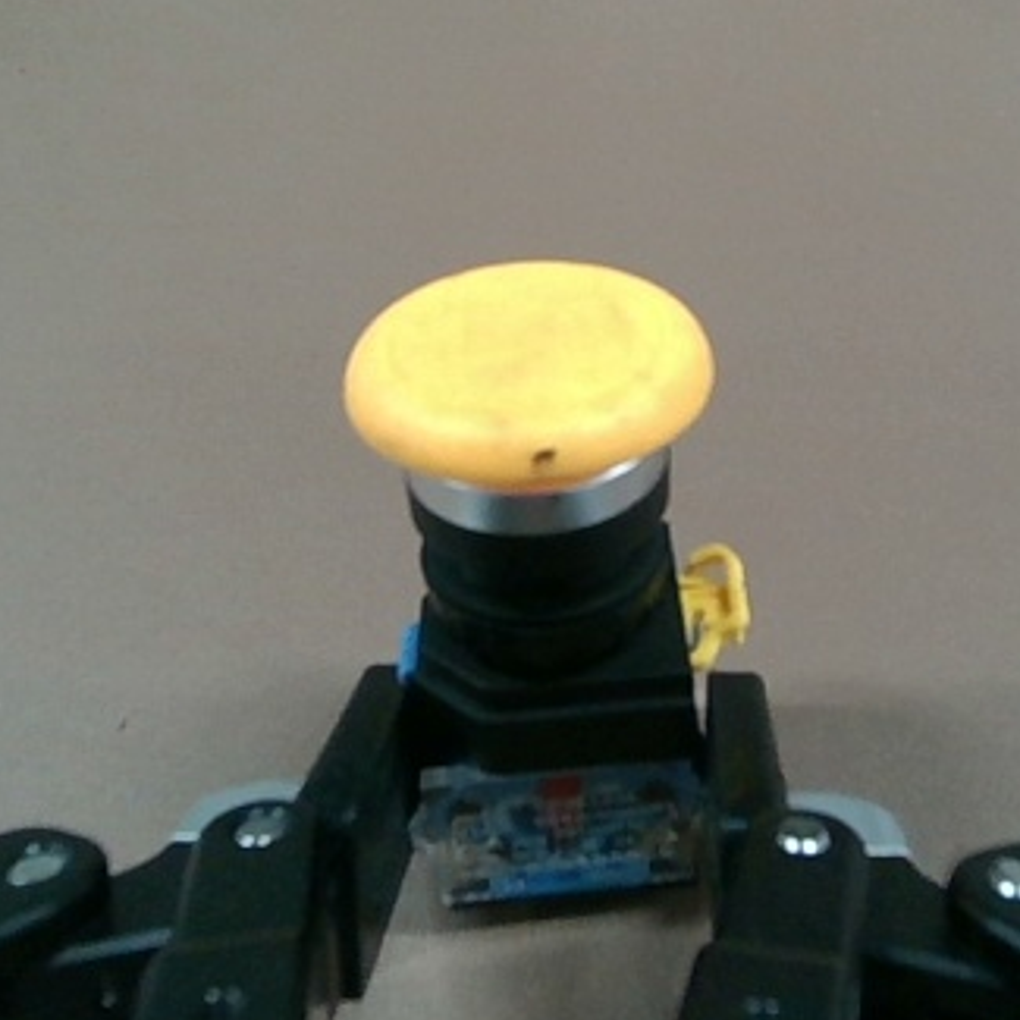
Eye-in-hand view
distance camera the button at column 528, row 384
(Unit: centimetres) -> 12.0 cm
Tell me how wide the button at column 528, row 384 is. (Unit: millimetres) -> 38 mm
